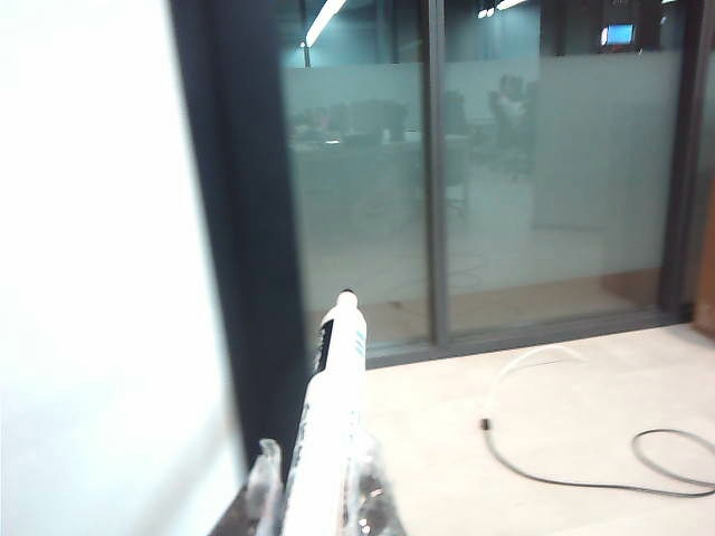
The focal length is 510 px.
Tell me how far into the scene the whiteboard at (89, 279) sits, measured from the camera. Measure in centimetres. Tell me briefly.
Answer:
The whiteboard at (89, 279) lies at roughly 19.3 centimetres from the camera.
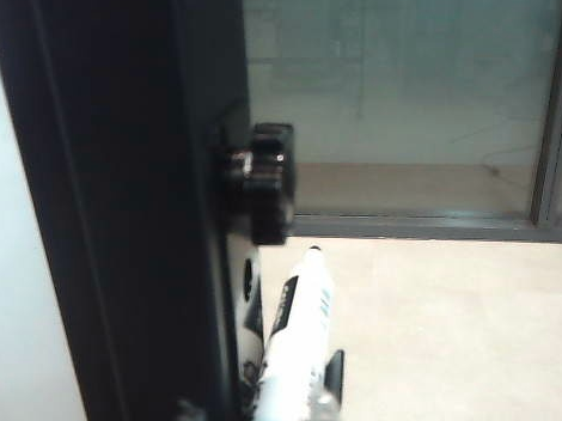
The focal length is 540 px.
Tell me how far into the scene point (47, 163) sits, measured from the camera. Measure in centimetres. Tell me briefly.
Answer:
Point (47, 163) lies at roughly 9.1 centimetres from the camera.
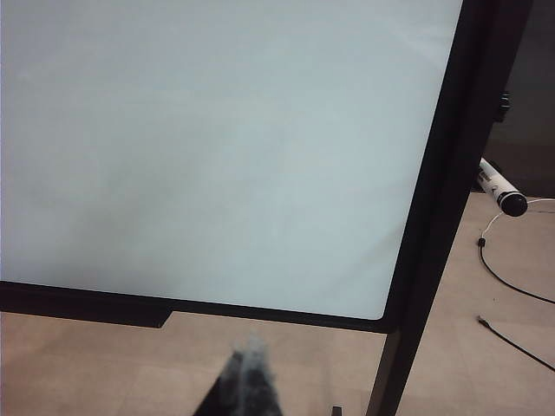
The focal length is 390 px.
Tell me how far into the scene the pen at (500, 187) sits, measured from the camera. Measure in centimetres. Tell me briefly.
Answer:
The pen at (500, 187) lies at roughly 26.1 centimetres from the camera.
